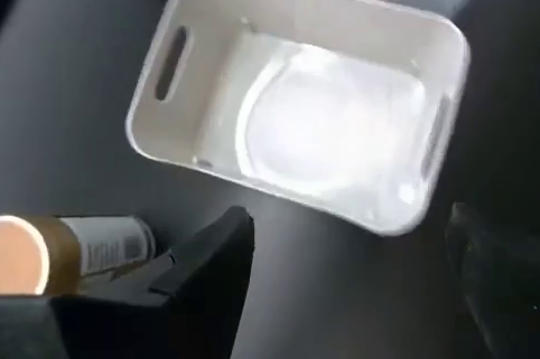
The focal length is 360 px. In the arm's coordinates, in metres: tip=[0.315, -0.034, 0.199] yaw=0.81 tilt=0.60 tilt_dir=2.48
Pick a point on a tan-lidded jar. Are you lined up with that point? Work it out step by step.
Tan-lidded jar: at (22, 254)
Spot straight below the gripper: (345, 241)
Gap right in the picture ≈ -0.173 m
Gap up in the picture ≈ -0.010 m
Picture right, in the arm's axes = (cos(yaw), sin(yaw)) = (cos(0.81), sin(0.81)) = (0.689, 0.724)
Picture up, in the arm's axes = (-sin(yaw), cos(yaw)) = (-0.724, 0.689)
Move = gap right * picture right + gap up * picture up = -0.173 * (0.689, 0.724) + (-0.010) * (-0.724, 0.689) = (-0.112, -0.132) m
Goal = tip + move = (0.315, -0.034) + (-0.112, -0.132) = (0.203, -0.166) m
Distance to move = sqrt((-0.112)^2 + (-0.132)^2) = 0.173 m
Lined up (within 0.02 m)? 0.173 >= 0.02, so no
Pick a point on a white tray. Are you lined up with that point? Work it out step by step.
White tray: at (298, 91)
Spot straight below the gripper: (345, 241)
Gap right in the picture ≈ -0.037 m
Gap up in the picture ≈ 0.125 m
Picture right, in the arm's axes = (cos(yaw), sin(yaw)) = (cos(0.81), sin(0.81)) = (0.689, 0.724)
Picture up, in the arm's axes = (-sin(yaw), cos(yaw)) = (-0.724, 0.689)
Move = gap right * picture right + gap up * picture up = -0.037 * (0.689, 0.724) + 0.125 * (-0.724, 0.689) = (-0.116, 0.059) m
Goal = tip + move = (0.315, -0.034) + (-0.116, 0.059) = (0.199, 0.025) m
Distance to move = sqrt((-0.116)^2 + 0.059^2) = 0.130 m
Lined up (within 0.02 m)? 0.130 >= 0.02, so no
